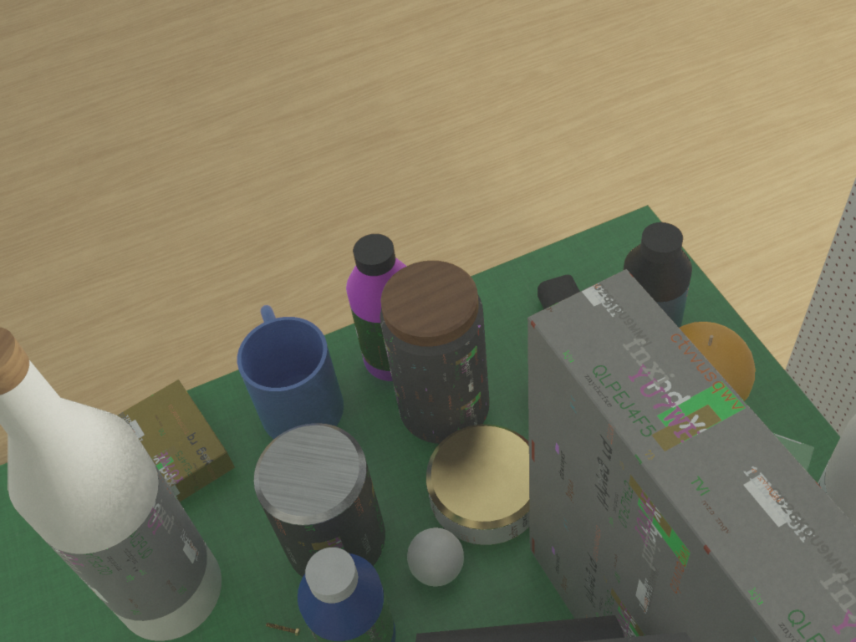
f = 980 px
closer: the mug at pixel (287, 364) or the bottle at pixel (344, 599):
The bottle
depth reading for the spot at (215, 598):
697 mm
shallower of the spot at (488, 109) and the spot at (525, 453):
The spot at (525, 453)
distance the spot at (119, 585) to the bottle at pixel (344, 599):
143 mm
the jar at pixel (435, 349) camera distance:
660 mm
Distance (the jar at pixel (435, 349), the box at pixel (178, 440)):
232 mm
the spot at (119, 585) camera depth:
607 mm
